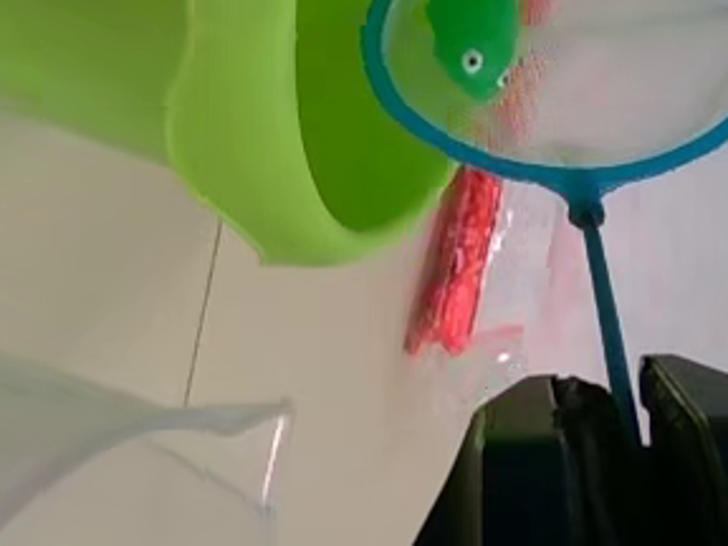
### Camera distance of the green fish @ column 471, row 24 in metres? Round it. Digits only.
0.17

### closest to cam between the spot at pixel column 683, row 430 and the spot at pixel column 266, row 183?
spot at pixel column 683, row 430

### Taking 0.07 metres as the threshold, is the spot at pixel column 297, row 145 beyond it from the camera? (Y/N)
Y

